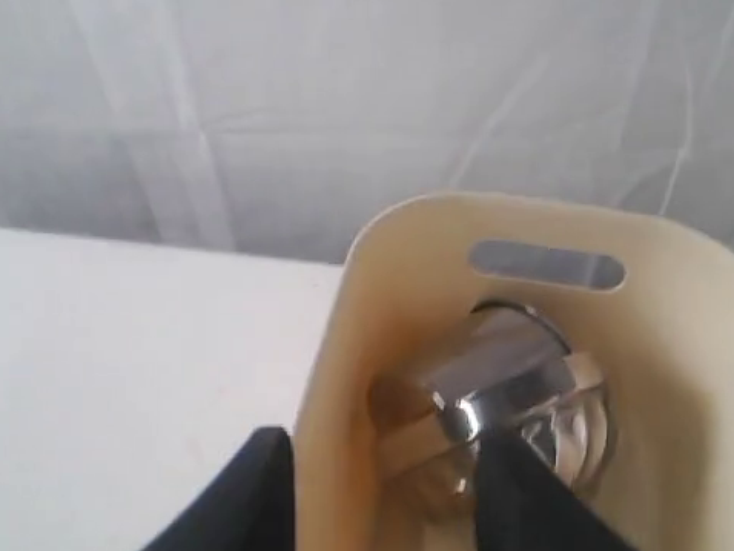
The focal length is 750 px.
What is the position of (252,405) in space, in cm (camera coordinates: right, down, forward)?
(-6.7, 7.6, 44.0)

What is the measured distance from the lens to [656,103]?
1.442 feet

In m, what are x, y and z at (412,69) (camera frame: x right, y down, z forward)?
(0.027, -0.121, 0.445)

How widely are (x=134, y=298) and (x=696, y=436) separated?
337 mm

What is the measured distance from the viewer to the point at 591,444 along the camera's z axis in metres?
0.325

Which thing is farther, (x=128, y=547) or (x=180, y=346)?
(x=180, y=346)

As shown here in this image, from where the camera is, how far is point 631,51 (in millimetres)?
417

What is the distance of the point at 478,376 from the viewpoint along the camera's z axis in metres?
0.325

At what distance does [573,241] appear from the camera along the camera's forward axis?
1.143 feet

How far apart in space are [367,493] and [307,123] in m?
0.238

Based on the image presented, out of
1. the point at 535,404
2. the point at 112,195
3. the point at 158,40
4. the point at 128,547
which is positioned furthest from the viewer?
the point at 112,195

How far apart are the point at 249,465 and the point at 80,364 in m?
0.387

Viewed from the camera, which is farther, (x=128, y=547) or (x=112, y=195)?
(x=112, y=195)

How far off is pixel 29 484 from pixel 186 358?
4.19 inches

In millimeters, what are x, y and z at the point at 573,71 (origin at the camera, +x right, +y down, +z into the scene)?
(117, -116, 431)

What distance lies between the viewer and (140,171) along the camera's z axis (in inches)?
21.36

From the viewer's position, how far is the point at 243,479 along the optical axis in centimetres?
10.2

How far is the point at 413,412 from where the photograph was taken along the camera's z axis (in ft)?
1.116

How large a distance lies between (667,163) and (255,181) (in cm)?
27.2

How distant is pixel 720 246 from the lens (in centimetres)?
32.0

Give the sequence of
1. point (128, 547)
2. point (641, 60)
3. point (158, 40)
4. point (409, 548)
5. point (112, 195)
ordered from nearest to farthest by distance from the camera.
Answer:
point (128, 547) < point (409, 548) < point (641, 60) < point (158, 40) < point (112, 195)

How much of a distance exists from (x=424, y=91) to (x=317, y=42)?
0.228 ft

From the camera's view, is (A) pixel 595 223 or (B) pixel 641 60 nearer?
(A) pixel 595 223
